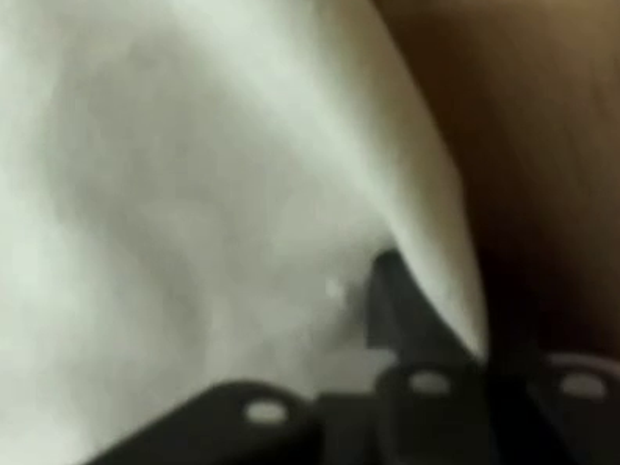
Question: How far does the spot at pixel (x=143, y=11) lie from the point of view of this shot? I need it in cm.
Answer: 17.2 centimetres

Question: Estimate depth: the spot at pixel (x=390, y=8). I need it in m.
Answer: 0.167 metres

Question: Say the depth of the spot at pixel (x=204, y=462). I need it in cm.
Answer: 10.9 centimetres

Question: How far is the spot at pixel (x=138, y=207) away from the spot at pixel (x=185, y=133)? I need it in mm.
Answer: 13 millimetres

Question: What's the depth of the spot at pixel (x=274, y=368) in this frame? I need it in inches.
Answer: 6.7 inches

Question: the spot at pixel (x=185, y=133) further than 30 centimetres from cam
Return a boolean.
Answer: false

